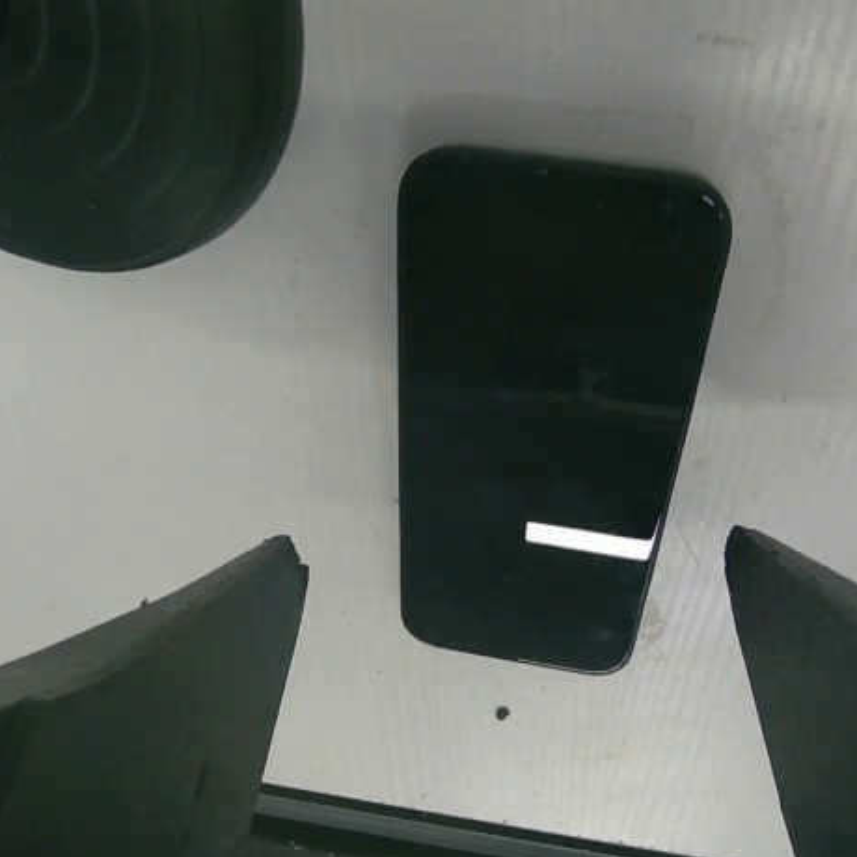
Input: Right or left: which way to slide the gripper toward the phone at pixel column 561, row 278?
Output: Right!
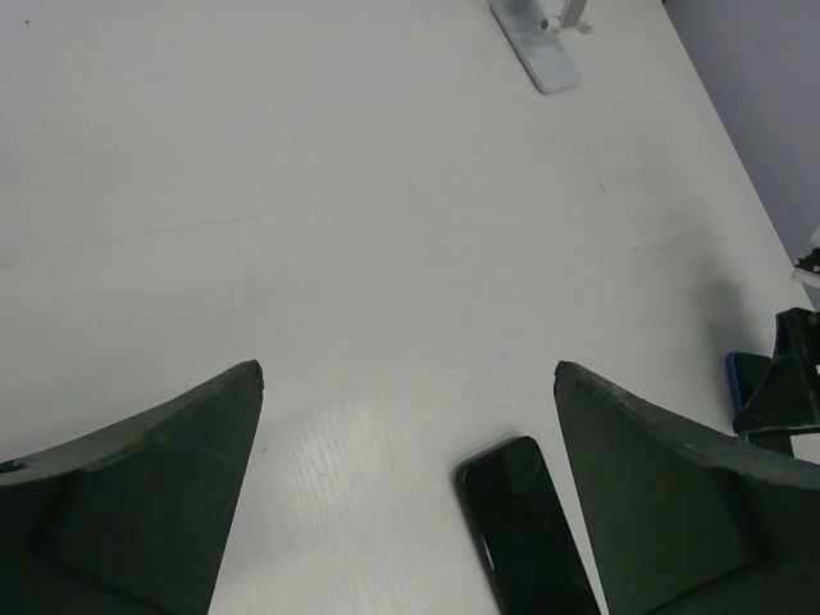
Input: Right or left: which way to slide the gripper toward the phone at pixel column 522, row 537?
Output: Right!
